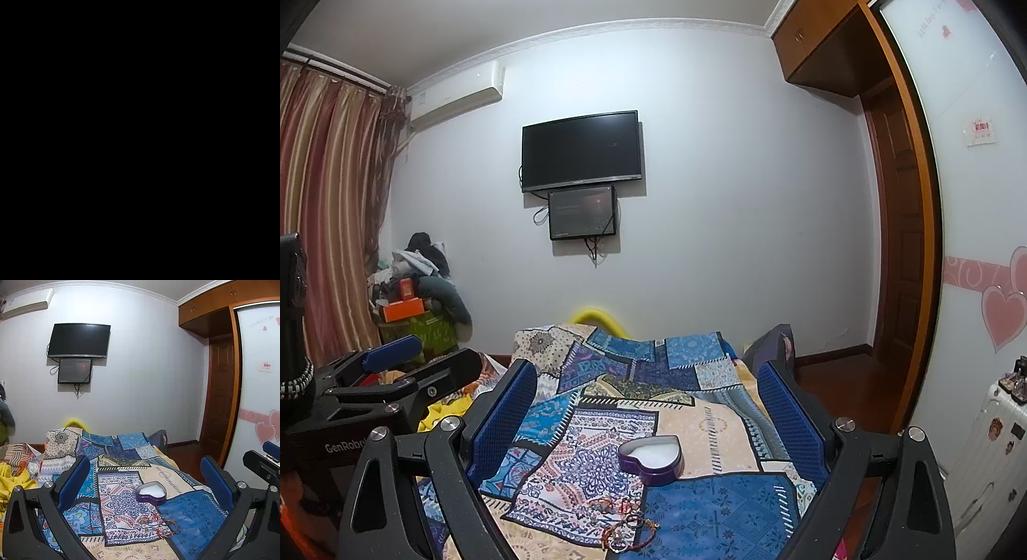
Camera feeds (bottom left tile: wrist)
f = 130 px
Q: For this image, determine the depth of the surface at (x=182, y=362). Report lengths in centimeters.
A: 189.3 centimeters
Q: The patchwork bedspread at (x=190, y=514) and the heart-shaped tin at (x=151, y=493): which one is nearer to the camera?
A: the patchwork bedspread
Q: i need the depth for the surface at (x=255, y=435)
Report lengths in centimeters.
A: 85.7 centimeters
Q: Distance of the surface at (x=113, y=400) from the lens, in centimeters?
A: 164.1 centimeters
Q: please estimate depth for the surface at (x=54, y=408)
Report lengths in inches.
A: 54.1 inches
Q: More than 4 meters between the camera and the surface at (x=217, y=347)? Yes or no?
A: no
